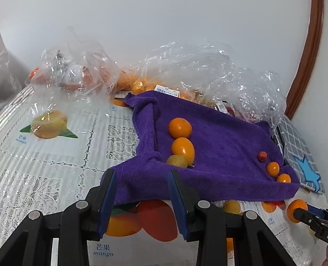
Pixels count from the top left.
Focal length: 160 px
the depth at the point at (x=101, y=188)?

3.4 inches

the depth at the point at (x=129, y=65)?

16.1 inches

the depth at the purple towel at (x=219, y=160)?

10.5 inches

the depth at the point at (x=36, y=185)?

4.8 inches

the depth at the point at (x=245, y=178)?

7.7 inches

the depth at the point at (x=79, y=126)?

8.7 inches

